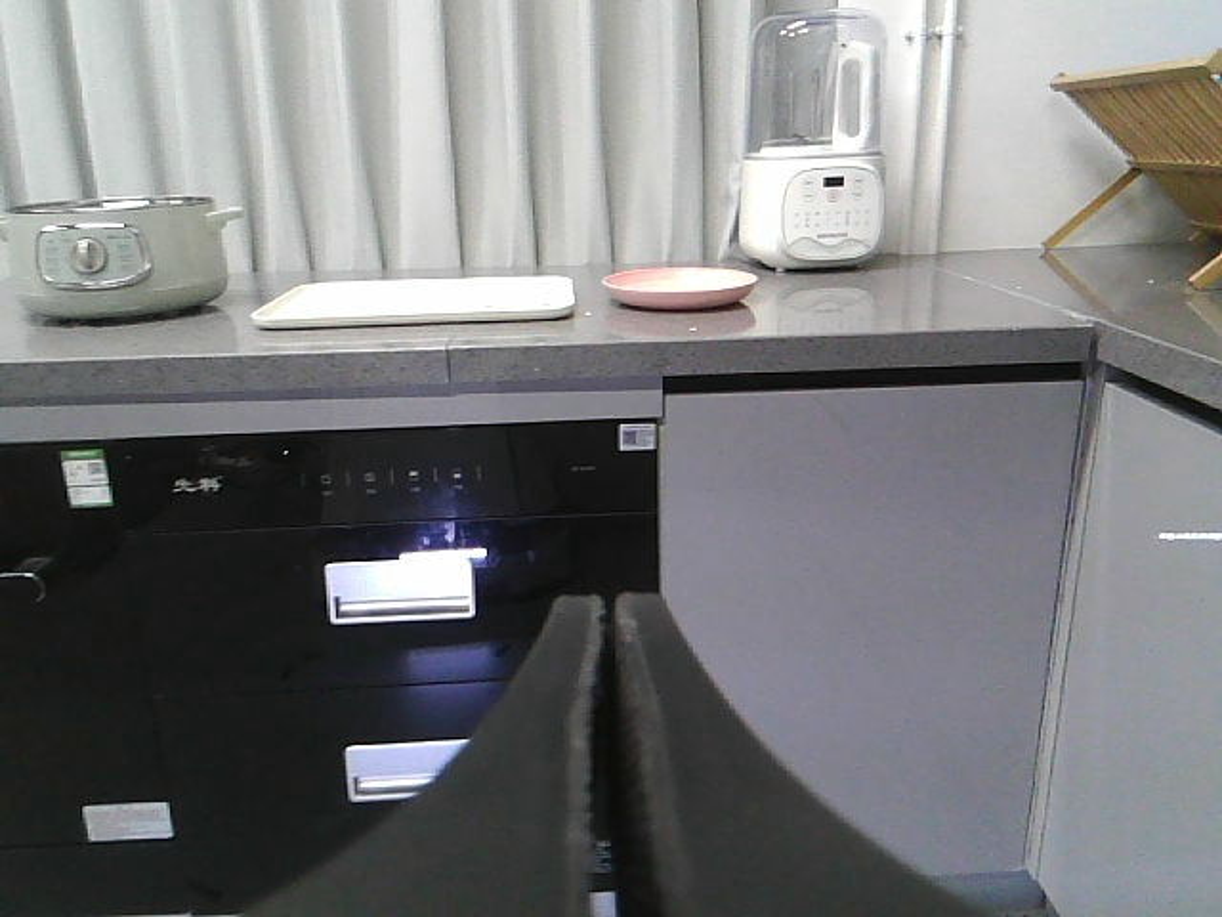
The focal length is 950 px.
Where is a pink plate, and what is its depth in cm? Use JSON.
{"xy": [680, 295], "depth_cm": 111.3}
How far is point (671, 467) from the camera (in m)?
1.04
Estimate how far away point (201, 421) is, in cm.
100.4
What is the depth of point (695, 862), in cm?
6.4
